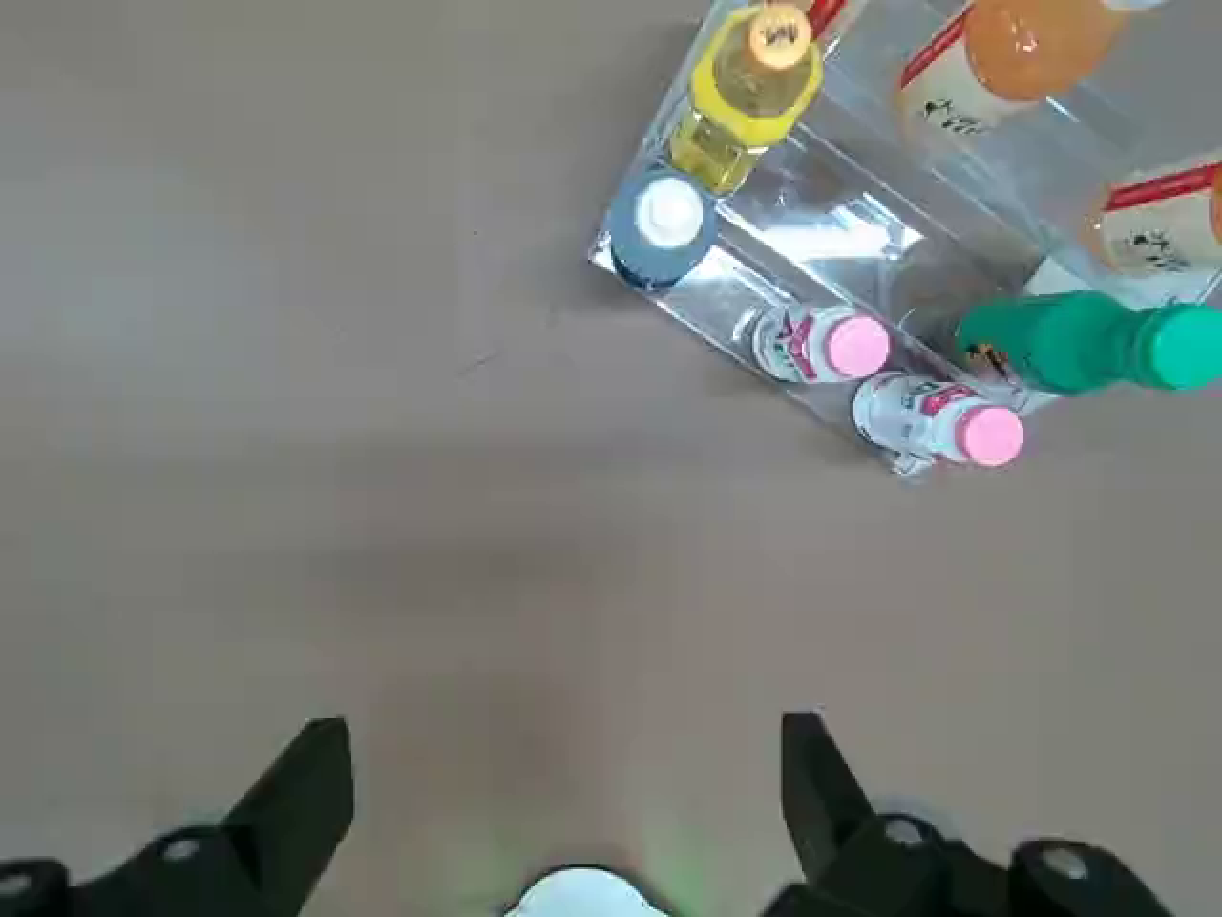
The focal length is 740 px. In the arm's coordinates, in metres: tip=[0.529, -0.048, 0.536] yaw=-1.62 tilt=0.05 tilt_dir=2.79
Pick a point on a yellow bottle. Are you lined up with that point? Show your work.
Yellow bottle: pixel (757, 77)
Going straight down, the gripper lands at: (614, 427)
Offset right in the picture ≈ 0.075 m
Offset up in the picture ≈ 0.202 m
Picture right, in the arm's axes = (cos(yaw), sin(yaw)) = (cos(-1.62), sin(-1.62)) = (-0.049, -0.999)
Picture up, in the arm's axes = (-sin(yaw), cos(yaw)) = (0.999, -0.049)
Move = offset right · picture right + offset up · picture up = 0.075 · (-0.049, -0.999) + 0.202 · (0.999, -0.049) = (0.198, -0.085) m
Target = tip + move = (0.529, -0.048) + (0.198, -0.085) = (0.727, -0.133) m
Distance to move = √(0.198² + (-0.085)²) = 0.215 m
Lined up (within 0.02 m)? 0.215 ≥ 0.02, so no
